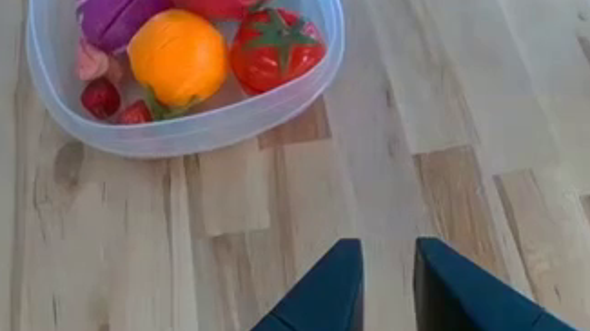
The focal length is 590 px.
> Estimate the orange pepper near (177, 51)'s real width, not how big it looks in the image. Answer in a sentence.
The real width of the orange pepper near (177, 51) is roughly 52 mm.
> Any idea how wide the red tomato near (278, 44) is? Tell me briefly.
For the red tomato near (278, 44), the width is 53 mm.
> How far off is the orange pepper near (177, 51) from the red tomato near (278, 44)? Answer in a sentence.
The 3D distance between the red tomato near (278, 44) and the orange pepper near (177, 51) comes to 56 mm.
